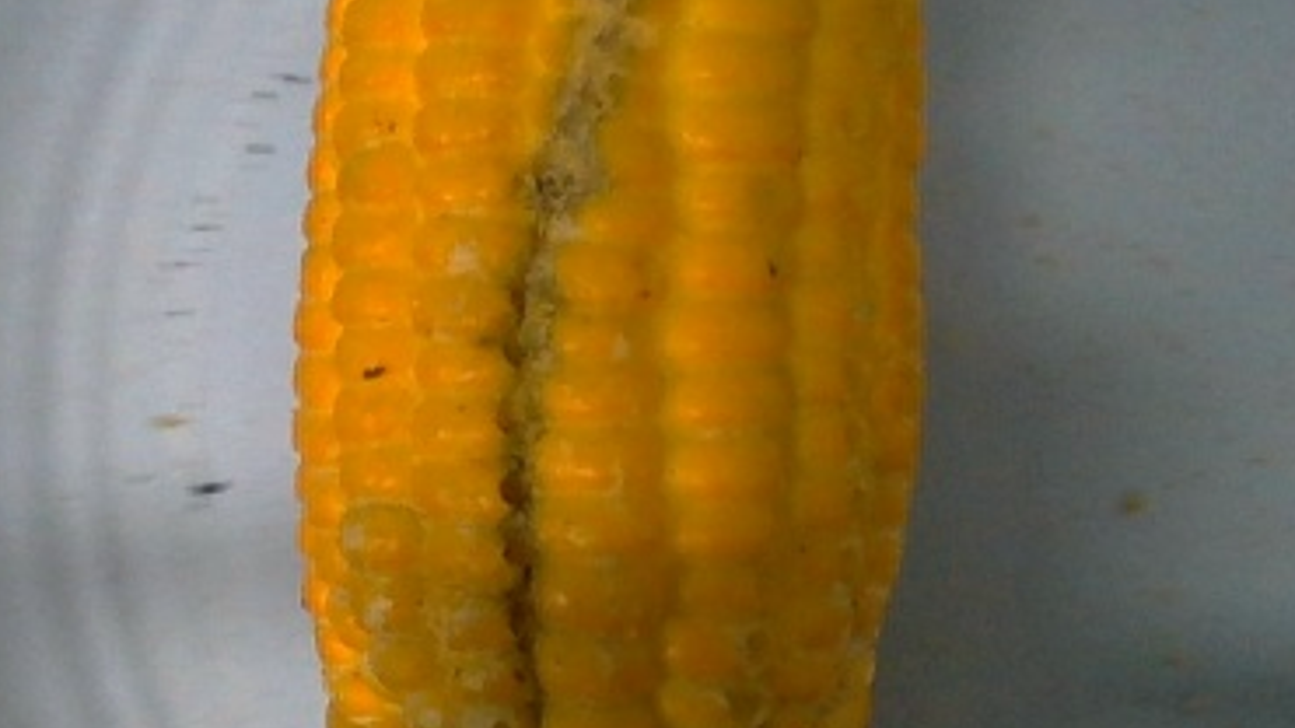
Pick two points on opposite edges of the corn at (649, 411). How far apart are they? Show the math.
Real size: about 4.3 cm
Endpoints: (299, 411), (915, 411)
Size in pixels = 915 - 299 = 616 px
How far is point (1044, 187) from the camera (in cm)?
13.3
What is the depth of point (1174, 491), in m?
0.132
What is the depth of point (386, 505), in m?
0.089
